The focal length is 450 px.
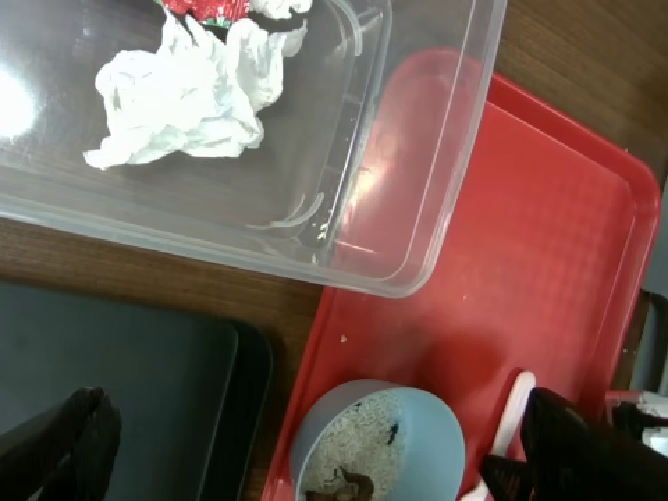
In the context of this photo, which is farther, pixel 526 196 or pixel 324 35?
pixel 526 196

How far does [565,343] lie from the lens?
1.308 feet

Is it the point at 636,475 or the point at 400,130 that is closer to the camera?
the point at 636,475

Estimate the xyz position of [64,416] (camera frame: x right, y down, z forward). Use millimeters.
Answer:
(-47, 29, 77)

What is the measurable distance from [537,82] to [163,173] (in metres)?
0.289

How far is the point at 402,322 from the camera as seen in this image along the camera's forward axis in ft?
1.066

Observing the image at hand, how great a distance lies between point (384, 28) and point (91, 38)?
17.2 cm

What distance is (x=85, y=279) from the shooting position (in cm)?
23.8

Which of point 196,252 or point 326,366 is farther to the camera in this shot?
point 326,366

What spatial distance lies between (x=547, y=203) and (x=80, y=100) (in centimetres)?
34.0

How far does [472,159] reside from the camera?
0.336 m

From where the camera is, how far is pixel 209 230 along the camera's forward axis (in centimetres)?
26.0

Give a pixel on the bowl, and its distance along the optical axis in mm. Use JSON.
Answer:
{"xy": [383, 446], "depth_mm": 320}

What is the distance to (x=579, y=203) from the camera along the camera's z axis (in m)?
0.387

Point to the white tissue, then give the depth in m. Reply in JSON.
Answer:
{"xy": [188, 96], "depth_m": 0.212}

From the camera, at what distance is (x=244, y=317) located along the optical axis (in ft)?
0.909

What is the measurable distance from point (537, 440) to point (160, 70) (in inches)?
8.55

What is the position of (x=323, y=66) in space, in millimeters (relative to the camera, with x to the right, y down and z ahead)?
(-7, -114, 280)

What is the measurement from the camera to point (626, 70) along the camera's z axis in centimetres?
39.6
